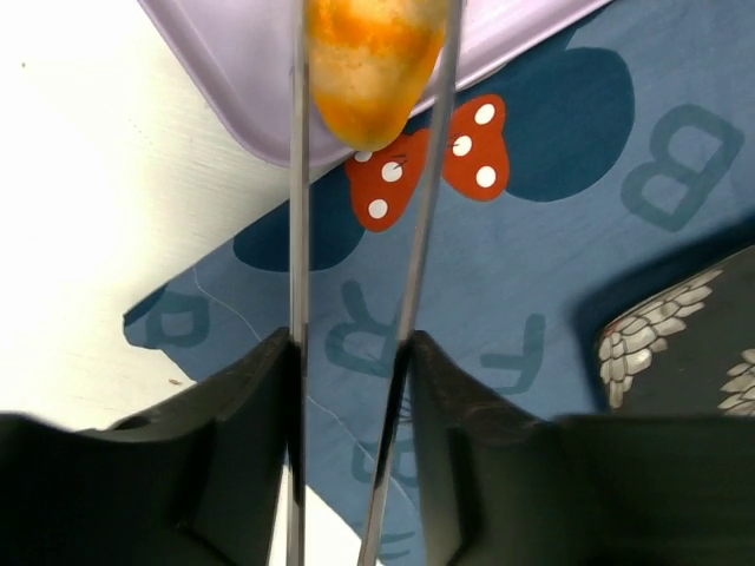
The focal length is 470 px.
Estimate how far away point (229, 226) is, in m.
0.223
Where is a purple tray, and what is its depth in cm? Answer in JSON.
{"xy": [231, 44], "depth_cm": 18.6}
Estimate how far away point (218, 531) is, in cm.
7.6
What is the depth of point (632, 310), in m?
0.231
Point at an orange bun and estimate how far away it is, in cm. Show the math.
Position in the image: (373, 47)
Opposite edges: (310, 75), (429, 75)
Size in pixels = 429 - 310 = 119 px
Actual size: about 4.4 cm
Depth = focal length * actual size / size in pixels = 470 * 4.4 / 119 = 17.4 cm
